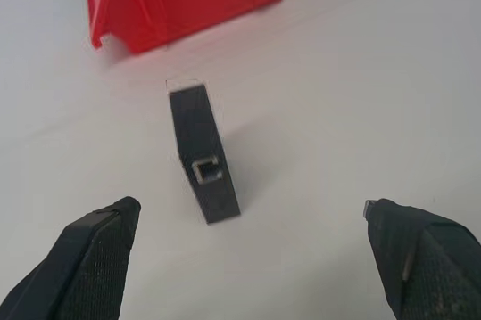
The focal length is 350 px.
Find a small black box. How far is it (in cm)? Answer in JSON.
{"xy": [201, 152], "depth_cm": 13.7}
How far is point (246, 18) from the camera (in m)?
0.287
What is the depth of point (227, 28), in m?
0.283
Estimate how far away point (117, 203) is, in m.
0.099
